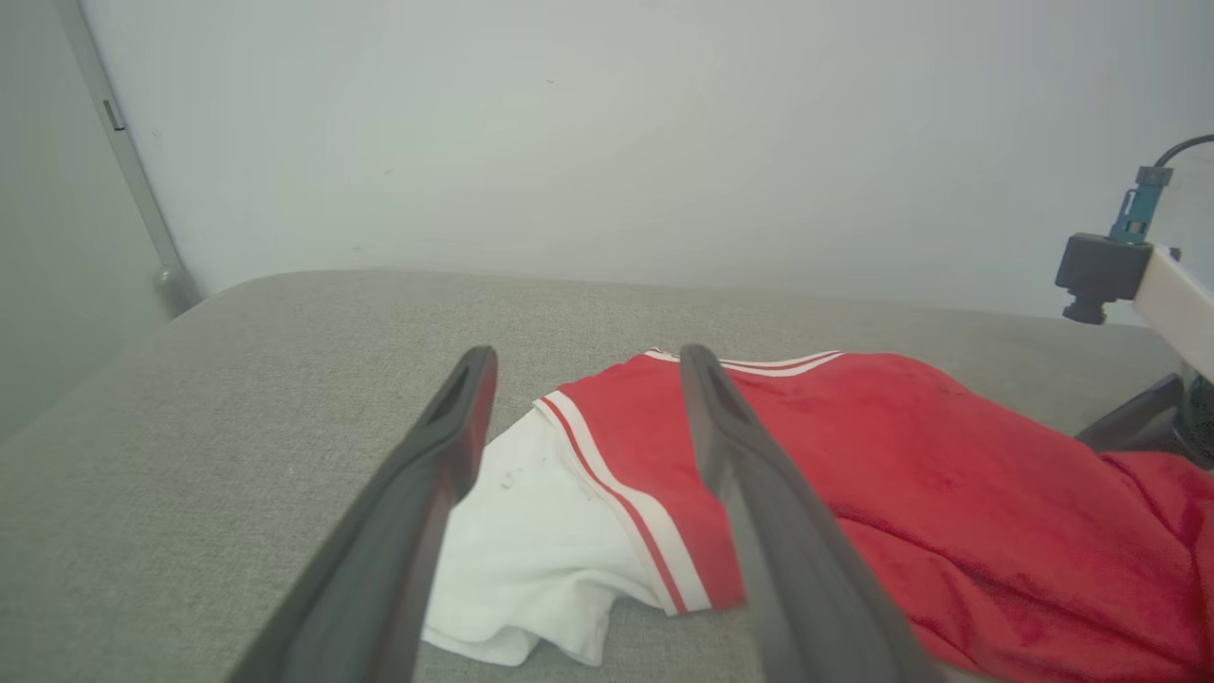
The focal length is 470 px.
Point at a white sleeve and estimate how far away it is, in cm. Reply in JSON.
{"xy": [537, 561], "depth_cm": 18.4}
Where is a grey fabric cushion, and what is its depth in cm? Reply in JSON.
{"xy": [183, 477], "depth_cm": 22.9}
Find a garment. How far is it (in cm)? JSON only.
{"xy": [1035, 542], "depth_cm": 18.4}
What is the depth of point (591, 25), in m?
0.50
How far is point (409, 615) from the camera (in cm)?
6.1
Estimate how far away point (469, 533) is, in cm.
21.0
